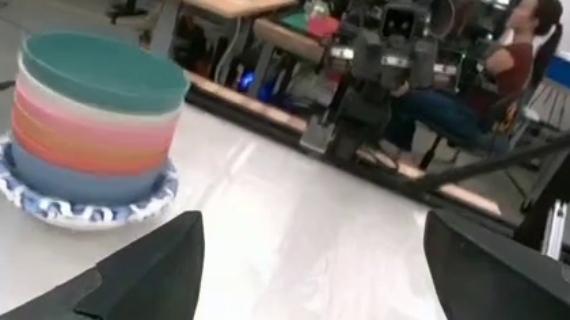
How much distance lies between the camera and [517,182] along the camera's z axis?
149.24 inches

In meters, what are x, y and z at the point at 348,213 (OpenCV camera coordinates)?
(0.100, 0.085, 0.702)

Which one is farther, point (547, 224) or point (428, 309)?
point (547, 224)

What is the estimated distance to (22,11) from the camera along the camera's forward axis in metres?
3.458

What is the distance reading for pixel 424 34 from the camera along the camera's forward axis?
664 millimetres

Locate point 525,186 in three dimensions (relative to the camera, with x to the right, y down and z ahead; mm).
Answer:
(2028, 222, 3736)

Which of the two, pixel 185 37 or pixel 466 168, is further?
pixel 185 37

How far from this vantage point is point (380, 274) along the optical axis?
22.69 inches

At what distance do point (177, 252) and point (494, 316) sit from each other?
0.195ft

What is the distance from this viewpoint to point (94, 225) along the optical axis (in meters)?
0.412

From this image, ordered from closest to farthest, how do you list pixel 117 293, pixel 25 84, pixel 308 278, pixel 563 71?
pixel 117 293 < pixel 25 84 < pixel 308 278 < pixel 563 71

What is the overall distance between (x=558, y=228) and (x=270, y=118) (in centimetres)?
57.4

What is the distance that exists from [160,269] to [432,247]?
0.063 m

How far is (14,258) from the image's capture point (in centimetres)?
38.1

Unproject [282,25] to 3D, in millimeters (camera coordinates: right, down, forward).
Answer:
(-13, -739, 2395)

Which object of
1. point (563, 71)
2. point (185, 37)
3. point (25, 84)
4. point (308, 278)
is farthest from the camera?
point (563, 71)

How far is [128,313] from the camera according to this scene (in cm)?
6.5

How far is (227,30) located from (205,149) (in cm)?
228.3

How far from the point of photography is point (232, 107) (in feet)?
3.015

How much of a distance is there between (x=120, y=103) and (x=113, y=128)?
0.081ft

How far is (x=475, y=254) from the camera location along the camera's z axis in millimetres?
84

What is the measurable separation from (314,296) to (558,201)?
1.881 feet
